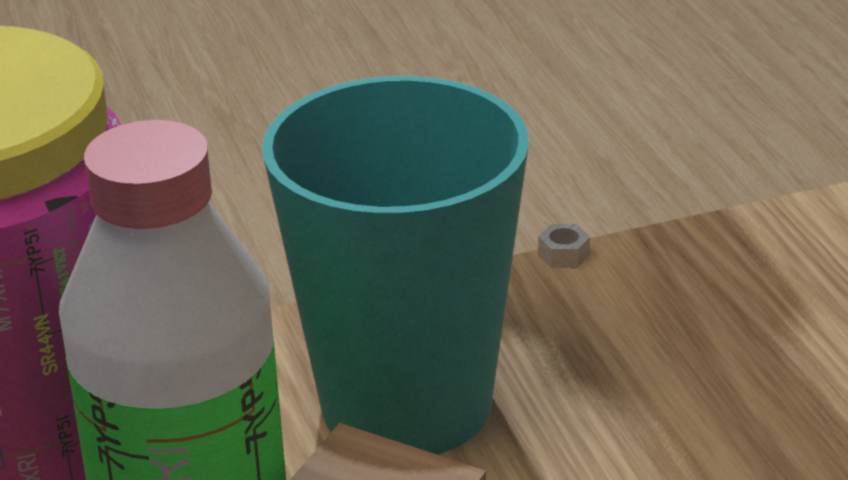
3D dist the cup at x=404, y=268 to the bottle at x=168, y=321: 0.093 metres
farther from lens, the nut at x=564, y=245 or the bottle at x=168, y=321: The nut
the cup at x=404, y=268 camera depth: 0.533 metres
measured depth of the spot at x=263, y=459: 0.496 metres
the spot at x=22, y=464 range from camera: 0.540 metres
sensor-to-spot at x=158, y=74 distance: 2.201 metres
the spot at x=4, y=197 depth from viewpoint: 0.498 metres
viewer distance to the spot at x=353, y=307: 0.546 metres
